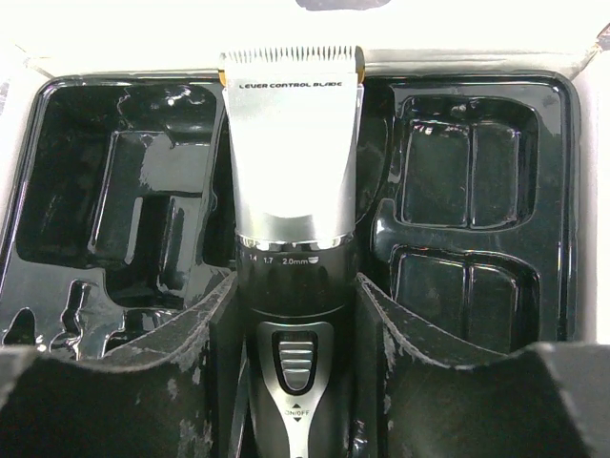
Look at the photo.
quick q: the clipper at (x=291, y=162) under 19 cm from the cam? (Y/N) Answer: Y.
quick check: the point at (x=234, y=340) or the point at (x=405, y=218) closer to cam? Answer: The point at (x=234, y=340).
Straight-line distance, the point at (x=405, y=218) to the clipper at (x=291, y=162)? Answer: 6.4 cm.
